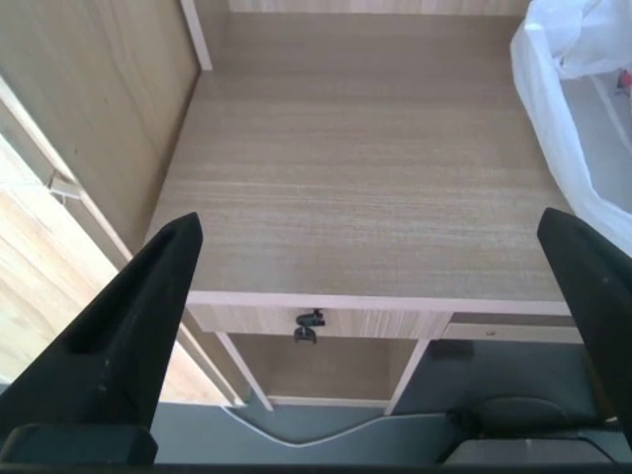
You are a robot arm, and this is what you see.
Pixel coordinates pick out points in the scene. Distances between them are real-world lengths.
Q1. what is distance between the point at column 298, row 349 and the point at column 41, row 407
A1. Estimated: 96.7 cm.

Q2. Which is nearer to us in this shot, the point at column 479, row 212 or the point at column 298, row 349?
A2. The point at column 479, row 212 is the nearer one.

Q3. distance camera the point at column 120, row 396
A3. It's roughly 8.4 cm from the lens.

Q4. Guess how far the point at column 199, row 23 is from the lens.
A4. Estimated at 54.8 cm.

